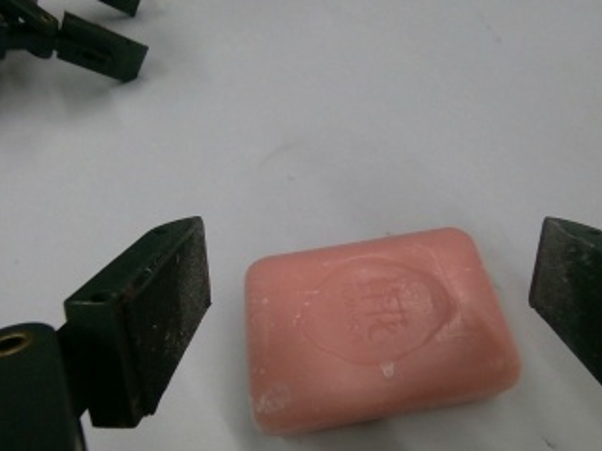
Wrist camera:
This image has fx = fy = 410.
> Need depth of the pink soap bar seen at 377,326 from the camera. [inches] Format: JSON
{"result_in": 4.6}
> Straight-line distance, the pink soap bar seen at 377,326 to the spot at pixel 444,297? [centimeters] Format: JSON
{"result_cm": 2.2}
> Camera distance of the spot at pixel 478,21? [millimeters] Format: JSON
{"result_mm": 242}
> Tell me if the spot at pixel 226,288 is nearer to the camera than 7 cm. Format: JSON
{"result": false}
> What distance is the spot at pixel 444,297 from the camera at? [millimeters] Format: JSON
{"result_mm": 118}
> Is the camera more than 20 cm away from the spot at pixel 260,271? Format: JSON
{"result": false}
